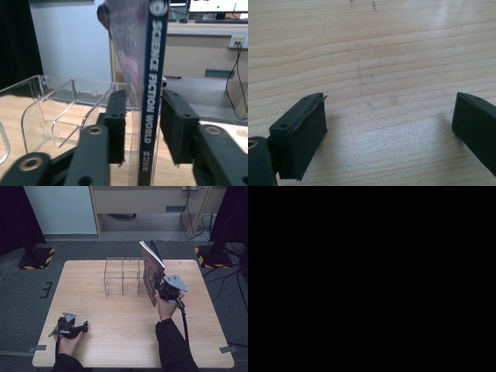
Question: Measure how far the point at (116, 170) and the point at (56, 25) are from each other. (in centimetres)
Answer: 154.5

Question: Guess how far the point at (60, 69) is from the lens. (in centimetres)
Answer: 171.3

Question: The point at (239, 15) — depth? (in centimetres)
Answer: 148.1

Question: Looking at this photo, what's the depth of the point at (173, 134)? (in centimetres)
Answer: 7.9

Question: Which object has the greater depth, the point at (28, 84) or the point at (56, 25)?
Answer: point at (56, 25)

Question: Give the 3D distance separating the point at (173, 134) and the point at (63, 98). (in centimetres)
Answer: 26.7

